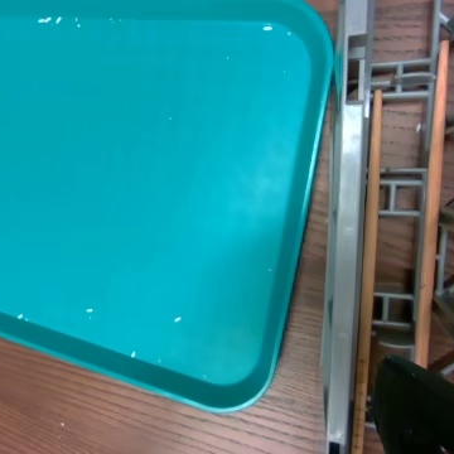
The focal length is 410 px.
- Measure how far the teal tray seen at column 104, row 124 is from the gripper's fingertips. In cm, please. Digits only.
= 27.4
